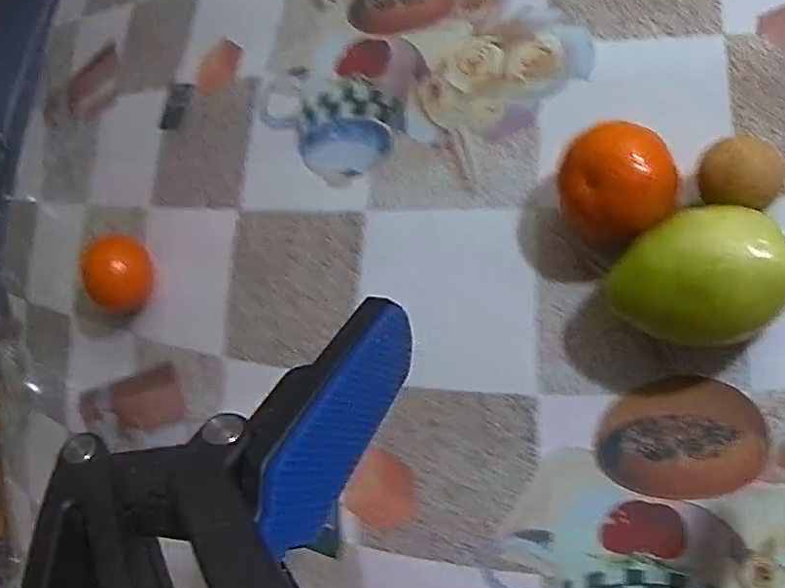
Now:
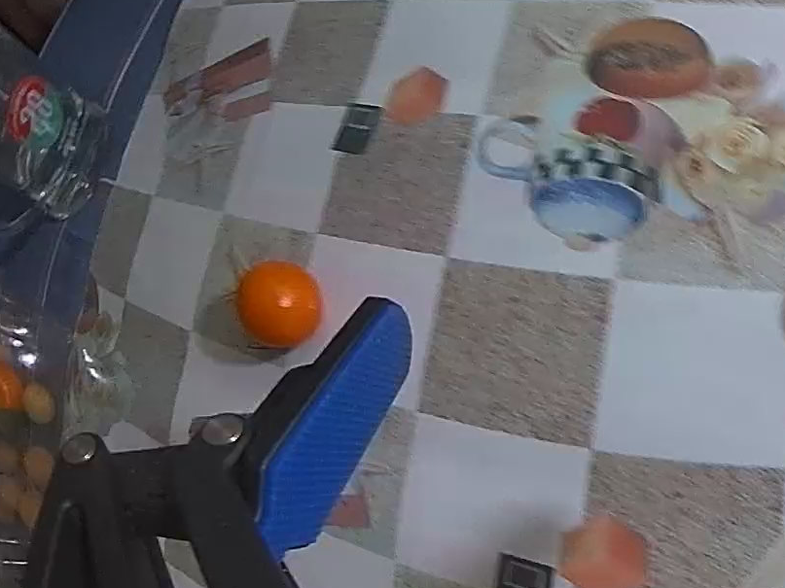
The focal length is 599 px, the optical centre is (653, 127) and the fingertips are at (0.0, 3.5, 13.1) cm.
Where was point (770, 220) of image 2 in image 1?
[506, 135]
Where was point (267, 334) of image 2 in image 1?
[106, 301]
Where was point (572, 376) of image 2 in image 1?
[334, 309]
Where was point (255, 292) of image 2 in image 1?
[95, 264]
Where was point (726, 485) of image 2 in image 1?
[477, 413]
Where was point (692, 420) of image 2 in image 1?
[438, 346]
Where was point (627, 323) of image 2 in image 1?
[377, 252]
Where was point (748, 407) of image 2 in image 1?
[490, 331]
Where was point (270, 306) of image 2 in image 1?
[106, 275]
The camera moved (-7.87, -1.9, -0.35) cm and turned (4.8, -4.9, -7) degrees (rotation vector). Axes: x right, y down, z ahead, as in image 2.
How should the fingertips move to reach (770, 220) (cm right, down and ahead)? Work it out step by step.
In image 1: (506, 135)
Lens distortion: small
Corrected for the turn = (506, 135) rotated by (-4.8, 4.9, 7) degrees = (556, 170)
Parallax in x = 556 − 770 = -214 px
Pixels from centre = 556 − 653 = -97 px
Depth = (focal length × move right − pixels from centre × move ahead) / parallax = (599 × (-7.87) − (-97) × (-0.35)) / (-214) = (-4714.13 − 33.95) / (-214) = -4748.08 / (-214) = 22.2 cm
Right of the camera = (x − centre x) × depth / focal length = (770 − 653) × 22.2 / 599 = 4.3 cm
Down from the camera = (y − centre y) × depth / focal length = (220 − 127) × 22.2 / 599 = 3.4 cm
Offset = (right, down, depth) − fingertips = (4.3, 3.4, 22.2) − (0.0, 3.5, 13.1) = (4.3, -0.1, 9.1) cm
Would the fingertips close on that exact spot? no
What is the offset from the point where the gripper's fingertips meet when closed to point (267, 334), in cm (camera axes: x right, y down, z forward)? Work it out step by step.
In image 1: (106, 301)
Lens distortion: too large to triangulate
Depth ≈ 18.3 cm
Right of the camera ≈ -14.7 cm
Down from the camera ≈ 7.9 cm
Offset = (right, down, depth) − fingertips = (-14.7, 7.9, 18.3) − (0.0, 3.5, 13.1) = (-14.7, 4.4, 5.2) cm
Would the fingertips close on that exact spot? no
